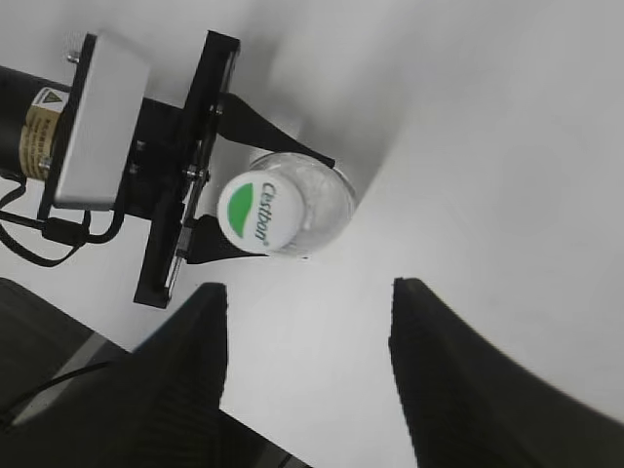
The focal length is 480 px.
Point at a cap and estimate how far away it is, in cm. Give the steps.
Position in the image: (260, 209)
Edges: (217, 212), (304, 212)
Size in pixels = 304 − 217 = 87 px
True size ≈ 3.4 cm
Depth = focal length × true size ÷ size in pixels = 480 × 3.4 ÷ 87 = 18.8 cm
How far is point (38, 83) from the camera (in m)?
0.249
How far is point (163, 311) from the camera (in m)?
0.379
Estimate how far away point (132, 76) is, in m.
0.191
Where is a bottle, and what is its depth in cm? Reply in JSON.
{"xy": [287, 207], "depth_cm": 18.3}
